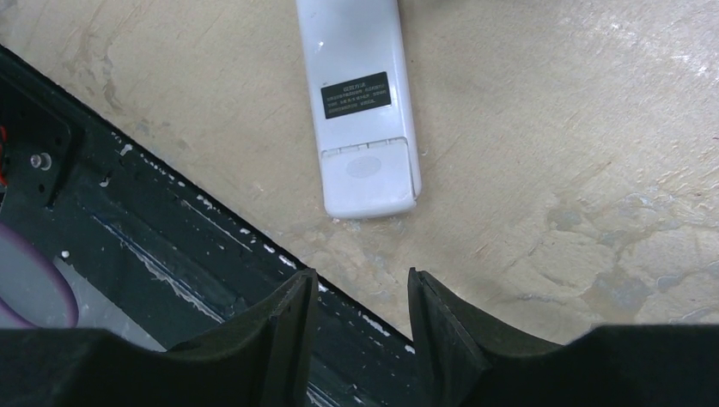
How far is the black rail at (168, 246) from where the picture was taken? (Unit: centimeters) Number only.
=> 26.0
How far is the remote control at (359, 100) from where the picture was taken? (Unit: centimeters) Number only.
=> 19.5
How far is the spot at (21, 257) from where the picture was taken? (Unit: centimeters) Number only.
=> 30.3
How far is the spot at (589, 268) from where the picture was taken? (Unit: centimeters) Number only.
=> 18.3
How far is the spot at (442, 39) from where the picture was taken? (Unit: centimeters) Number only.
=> 19.7
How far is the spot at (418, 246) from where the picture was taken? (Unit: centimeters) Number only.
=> 21.0
